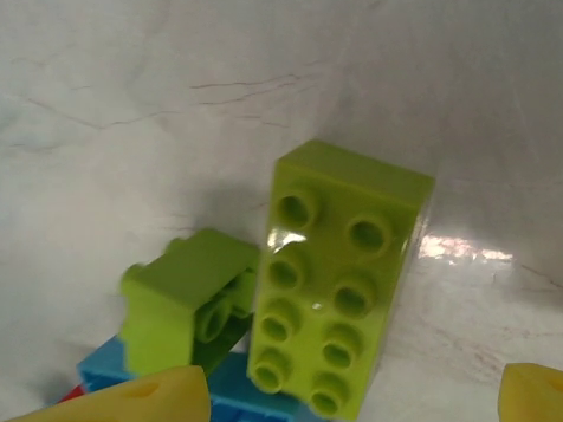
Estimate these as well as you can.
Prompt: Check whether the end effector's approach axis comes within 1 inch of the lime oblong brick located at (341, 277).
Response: yes

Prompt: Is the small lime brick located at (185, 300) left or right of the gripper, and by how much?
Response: 3.9 centimeters left

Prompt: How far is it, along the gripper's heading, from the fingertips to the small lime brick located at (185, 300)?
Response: about 1.9 centimeters

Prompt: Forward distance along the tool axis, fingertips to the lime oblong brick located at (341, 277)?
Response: about 1.7 centimeters

